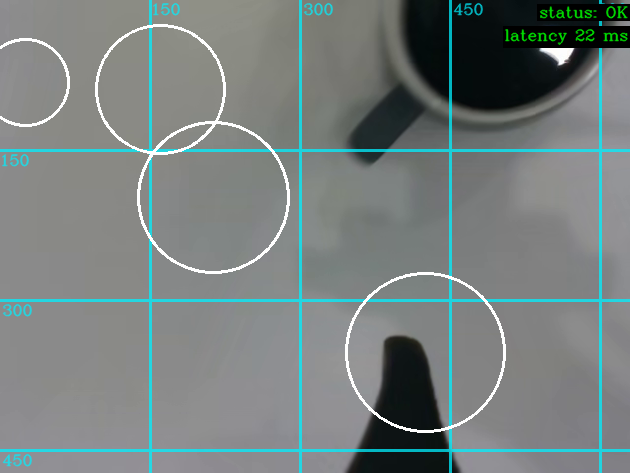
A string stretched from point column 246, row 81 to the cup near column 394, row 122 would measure 8.4 centimeters.
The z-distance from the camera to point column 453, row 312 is 33.1 centimeters.
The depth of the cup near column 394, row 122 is 30.1 centimeters.
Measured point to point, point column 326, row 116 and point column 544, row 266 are 13.9 centimeters apart.
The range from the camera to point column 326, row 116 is 32.1 centimeters.
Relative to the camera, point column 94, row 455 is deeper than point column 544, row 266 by 8.5 centimeters.
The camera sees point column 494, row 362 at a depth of 33.3 centimeters.
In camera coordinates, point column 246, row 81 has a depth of 32.4 centimeters.
